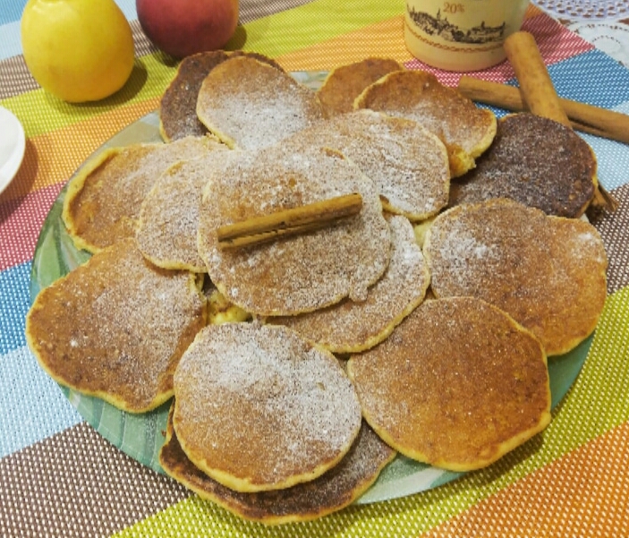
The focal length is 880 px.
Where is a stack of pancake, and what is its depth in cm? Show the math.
Location: (321, 297)
Opposite edges: (35, 302), (603, 279)
Apparent size = √((603 − 35)² + (302 − 279)²) = 568 px
Real size ≈ 28.4 cm
Depth = focal length × real size / apparent size = 880 × 28.4 / 568 = 44.0 cm
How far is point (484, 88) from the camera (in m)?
0.58
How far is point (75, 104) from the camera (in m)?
0.61
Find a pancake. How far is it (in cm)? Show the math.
Location: (293, 496)
Opposite edges: (168, 474), (376, 478)
Apparent size = √((376 − 168)² + (478 − 474)²) = 208 px
Real size ≈ 9.4 cm
Depth = focal length × real size / apparent size = 880 × 9.4 / 208 = 39.8 cm
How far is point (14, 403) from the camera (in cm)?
45.7
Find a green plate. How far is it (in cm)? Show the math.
Location: (156, 421)
Opposite edges: (30, 277), (554, 403)
Apparent size = √((554 − 30)² + (403 − 277)²) = 539 px
Real size ≈ 25.8 cm
Depth = focal length × real size / apparent size = 880 × 25.8 / 539 = 42.1 cm
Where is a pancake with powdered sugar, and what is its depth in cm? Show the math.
Location: (262, 407)
Opposite edges: (174, 375), (353, 439)
Apparent size = √((353 − 174)² + (439 − 375)²) = 190 px
Real size ≈ 8.8 cm
Depth = focal length × real size / apparent size = 880 × 8.8 / 190 = 40.8 cm
